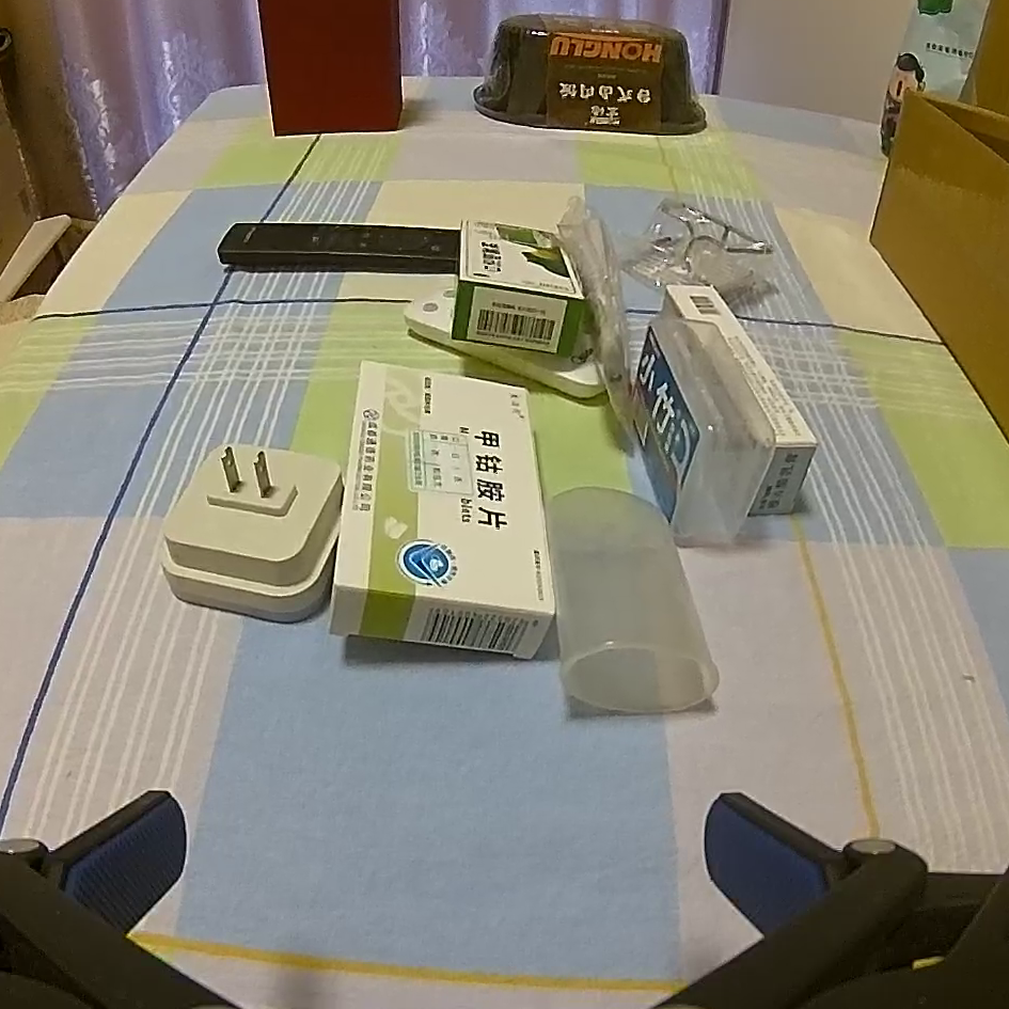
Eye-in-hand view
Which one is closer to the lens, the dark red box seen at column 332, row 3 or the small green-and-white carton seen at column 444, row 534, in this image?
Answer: the small green-and-white carton
